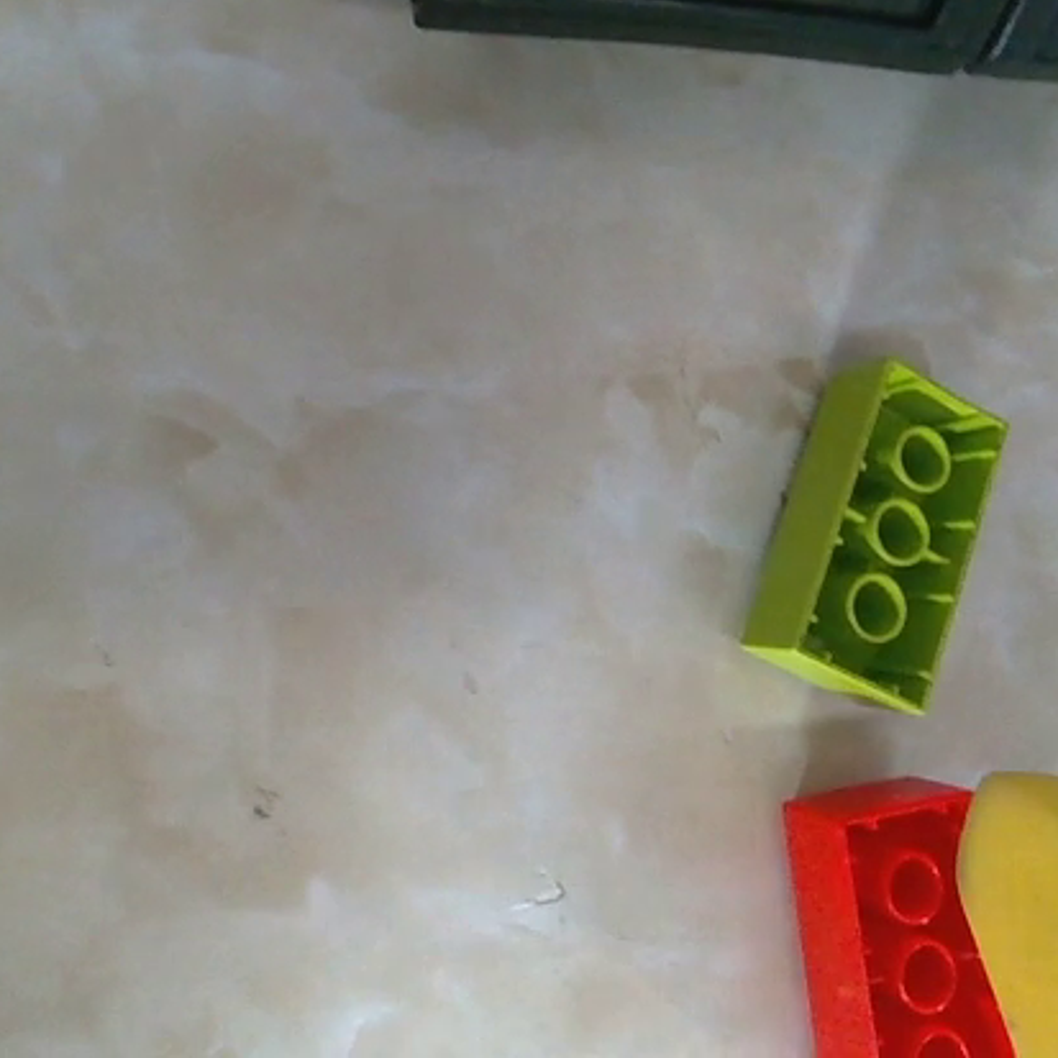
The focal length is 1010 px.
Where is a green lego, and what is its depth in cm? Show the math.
Pixel: (892, 480)
Edges: (830, 686), (921, 374)
Apparent size = sqrt((921 - 830)^2 + (686 - 374)^2) = 325 px
True size ≈ 6.5 cm
Distance = focal length * true size / apparent size = 1010 * 6.5 / 325 = 20.2 cm
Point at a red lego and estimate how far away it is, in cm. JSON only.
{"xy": [897, 987], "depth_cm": 18.4}
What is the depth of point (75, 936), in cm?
16.8
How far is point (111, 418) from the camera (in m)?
0.181
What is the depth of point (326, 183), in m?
0.198
